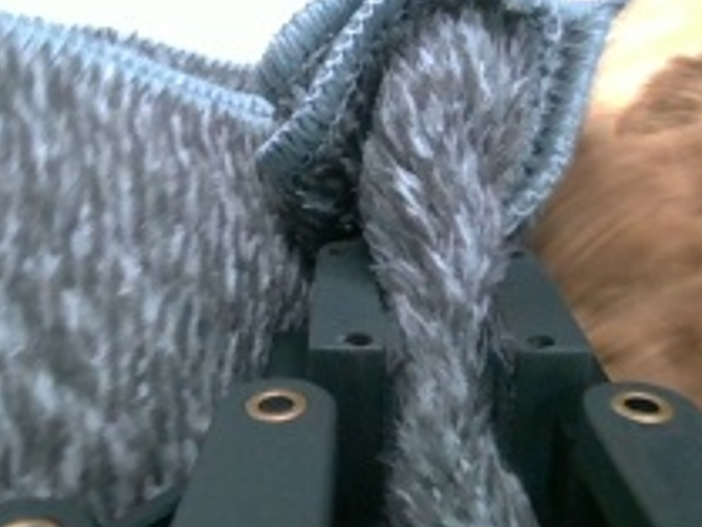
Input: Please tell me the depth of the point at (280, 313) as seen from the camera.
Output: 11.9 cm
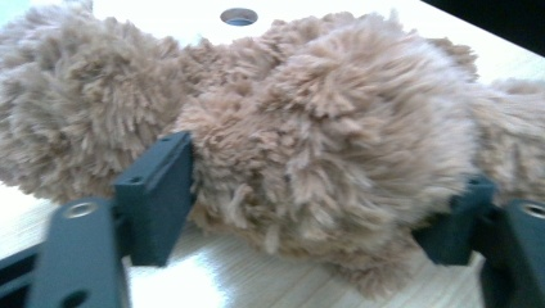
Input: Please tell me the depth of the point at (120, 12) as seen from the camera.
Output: 35.1 cm
